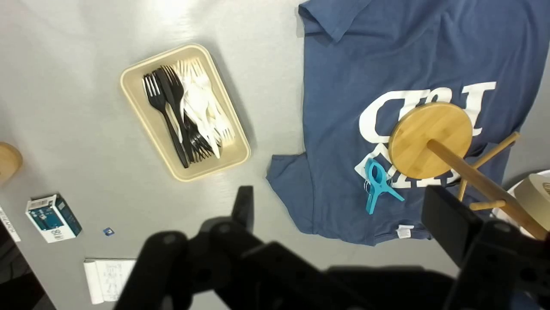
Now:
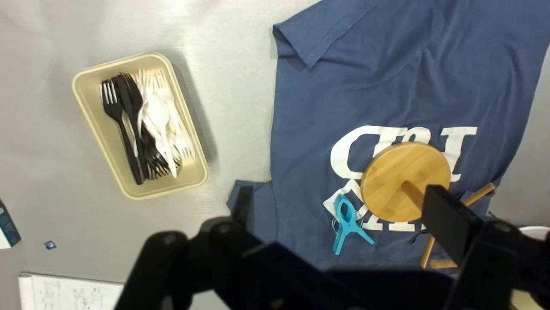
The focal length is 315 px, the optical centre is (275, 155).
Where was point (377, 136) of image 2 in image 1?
[402, 100]
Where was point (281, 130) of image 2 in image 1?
[312, 104]
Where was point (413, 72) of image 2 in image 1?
[433, 35]
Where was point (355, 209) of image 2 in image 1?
[385, 170]
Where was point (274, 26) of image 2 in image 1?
[300, 5]
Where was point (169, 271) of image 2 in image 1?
on the gripper
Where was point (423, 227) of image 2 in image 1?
[448, 181]
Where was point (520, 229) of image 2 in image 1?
[540, 173]
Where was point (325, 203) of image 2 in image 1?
[356, 168]
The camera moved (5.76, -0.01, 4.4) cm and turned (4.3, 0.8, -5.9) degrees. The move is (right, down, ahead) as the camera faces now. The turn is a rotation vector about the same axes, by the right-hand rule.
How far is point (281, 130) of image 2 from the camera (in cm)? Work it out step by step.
Match in image 1: (312, 104)
Lens distortion: small
Corrected for the turn = (312, 104) rotated by (-4.3, -0.8, 5.9) degrees = (311, 132)
Shift in x = 311 - 281 = 30 px
Pixels from centre = 311 - 275 = 36 px
Depth = (focal length · move right - pixels from centre · move ahead) / shift = (315 · 5.76 - 36 · 4.4) / 30 = (1814.4 - 158.4) / 30 = 1656 / 30 = 55.2 cm
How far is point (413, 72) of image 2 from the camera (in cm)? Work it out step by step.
Match in image 1: (433, 35)
Lens distortion: small
Corrected for the turn = (433, 35) rotated by (-4.3, -0.8, 5.9) degrees = (434, 78)
Shift in x = 434 - 413 = 21 px
Pixels from centre = 434 - 275 = 159 px
Depth = (focal length · move right - pixels from centre · move ahead) / shift = (315 · 5.76 - 159 · 4.4) / 21 = (1814.4 - 699.6) / 21 = 1114.8 / 21 = 53.1 cm
